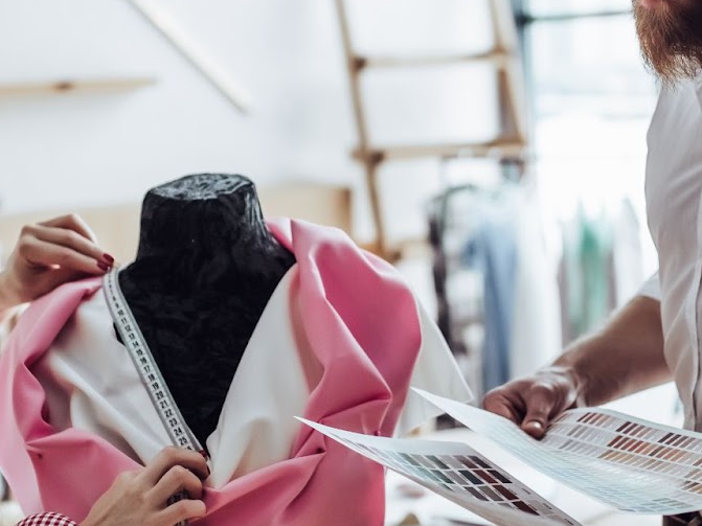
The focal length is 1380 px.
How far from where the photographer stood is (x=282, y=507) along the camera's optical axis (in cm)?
134

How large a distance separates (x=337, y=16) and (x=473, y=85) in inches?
28.8

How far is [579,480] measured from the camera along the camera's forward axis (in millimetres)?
1283

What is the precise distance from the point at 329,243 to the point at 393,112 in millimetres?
3887

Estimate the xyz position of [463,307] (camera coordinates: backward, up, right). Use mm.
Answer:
(-4406, -143, 360)

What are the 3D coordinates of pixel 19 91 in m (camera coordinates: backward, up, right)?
(-4.53, 0.57, -1.10)

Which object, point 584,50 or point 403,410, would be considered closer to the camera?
point 403,410

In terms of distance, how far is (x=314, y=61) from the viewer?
5.15 m

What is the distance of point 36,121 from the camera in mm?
4682

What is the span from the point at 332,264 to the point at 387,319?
0.08 meters

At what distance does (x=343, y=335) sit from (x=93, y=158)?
11.6 ft

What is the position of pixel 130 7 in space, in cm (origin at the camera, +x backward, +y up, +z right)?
(-478, 89, -77)

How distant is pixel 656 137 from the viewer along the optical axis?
1.62 metres

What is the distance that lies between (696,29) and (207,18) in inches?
145

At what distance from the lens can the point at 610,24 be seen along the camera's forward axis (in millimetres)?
5028

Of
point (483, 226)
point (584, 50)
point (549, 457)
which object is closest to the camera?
point (549, 457)

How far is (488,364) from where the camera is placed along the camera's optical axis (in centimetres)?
441

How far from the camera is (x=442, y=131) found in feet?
17.9

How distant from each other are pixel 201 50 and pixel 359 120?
0.62m

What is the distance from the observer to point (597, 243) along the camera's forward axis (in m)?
4.32

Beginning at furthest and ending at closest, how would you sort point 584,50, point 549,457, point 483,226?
point 584,50 > point 483,226 > point 549,457

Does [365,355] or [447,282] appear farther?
[447,282]

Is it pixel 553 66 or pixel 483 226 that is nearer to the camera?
pixel 483 226
